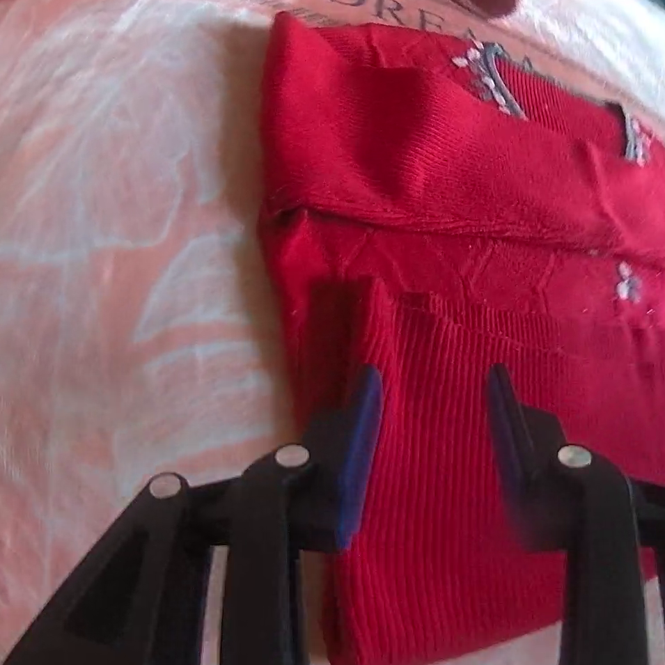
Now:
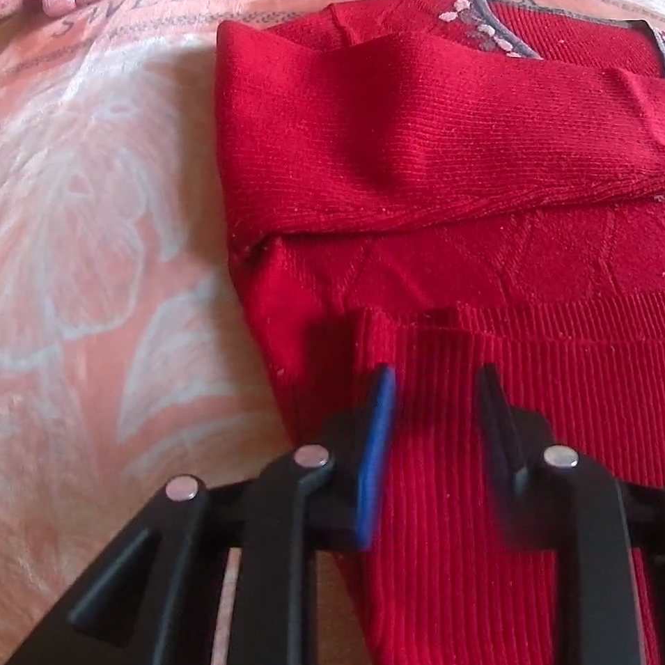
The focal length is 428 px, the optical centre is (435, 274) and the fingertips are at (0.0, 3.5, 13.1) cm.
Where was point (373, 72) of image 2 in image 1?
[396, 96]
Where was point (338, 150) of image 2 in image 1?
[359, 153]
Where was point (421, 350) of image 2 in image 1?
[398, 321]
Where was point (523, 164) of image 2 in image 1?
[495, 202]
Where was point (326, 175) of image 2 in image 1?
[348, 171]
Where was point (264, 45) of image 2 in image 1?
[312, 45]
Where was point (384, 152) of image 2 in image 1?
[395, 165]
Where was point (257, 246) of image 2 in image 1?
[288, 211]
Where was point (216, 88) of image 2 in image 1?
[266, 69]
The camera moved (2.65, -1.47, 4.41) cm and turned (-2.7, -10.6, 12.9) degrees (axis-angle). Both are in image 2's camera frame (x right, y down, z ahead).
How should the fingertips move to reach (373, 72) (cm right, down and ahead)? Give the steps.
Same point in image 1: (396, 96)
Lens distortion: large, but it has little effect on this depth
Corrected for the turn = (396, 96) rotated by (2.7, 10.6, -12.9) degrees = (433, 78)
Parallax in x = 433 − 373 = 60 px
Pixels from centre = 433 − 435 = -2 px
Depth = (focal length × move right − pixels from centre × move ahead) / parallax = (428 × 2.65 − (-2) × 4.41) / 60 = (1134.2 − (-8.82)) / 60 = 1143.02 / 60 = 19.1 cm
Right of the camera ≈ -3.0 cm
Down from the camera ≈ -9.9 cm
Offset = (right, down, depth) − fingertips = (-3.0, -9.9, 19.1) − (0.0, 3.5, 13.1) = (-3.0, -13.4, 6.0) cm
Would closing now pinch that exact spot? no
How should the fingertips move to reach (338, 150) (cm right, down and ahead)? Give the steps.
Same point in image 1: (359, 153)
Lens distortion: small
Corrected for the turn = (359, 153) rotated by (2.7, 10.6, -12.9) degrees = (411, 145)
Parallax in x = 411 − 338 = 73 px
Pixels from centre = 411 − 435 = -24 px
Depth = (focal length × move right − pixels from centre × move ahead) / parallax = (428 × 2.65 − (-24) × 4.41) / 73 = (1134.2 − (-105.84)) / 73 = 1240.04 / 73 = 17.0 cm
Right of the camera ≈ -4.1 cm
Down from the camera ≈ -5.2 cm
Offset = (right, down, depth) − fingertips = (-4.1, -5.2, 17.0) − (0.0, 3.5, 13.1) = (-4.1, -8.7, 3.9) cm
Would closing now pinch that exact spot? no
